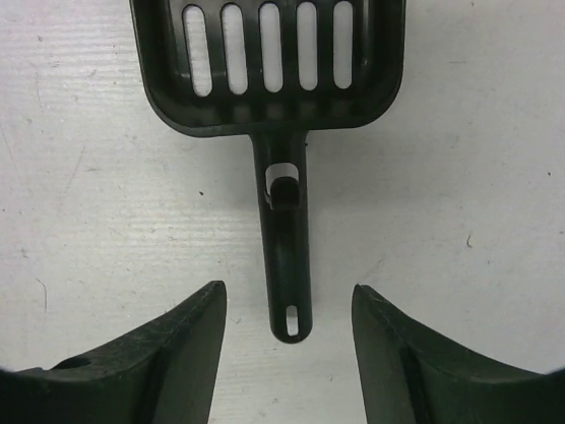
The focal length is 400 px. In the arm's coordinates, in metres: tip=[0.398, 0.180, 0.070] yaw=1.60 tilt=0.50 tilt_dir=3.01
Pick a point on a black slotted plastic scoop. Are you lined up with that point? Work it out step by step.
Black slotted plastic scoop: at (281, 244)
Spot straight below the gripper: (281, 246)
Gap right in the image ≈ 0.000 m
Gap up in the image ≈ 0.002 m
Image right, in the arm's axes = (cos(yaw), sin(yaw)) = (cos(1.60), sin(1.60)) = (-0.029, 1.000)
Image up, in the arm's axes = (-sin(yaw), cos(yaw)) = (-1.000, -0.029)
Move = gap right * image right + gap up * image up = 0.000 * (-0.029, 1.000) + 0.002 * (-1.000, -0.029) = (-0.002, 0.000) m
Target = tip + move = (0.398, 0.180) + (-0.002, 0.000) = (0.396, 0.180) m
Distance to move = sqrt((-0.002)^2 + 0.000^2) = 0.002 m
Lined up (within 0.02 m)? 0.002 < 0.02, so yes
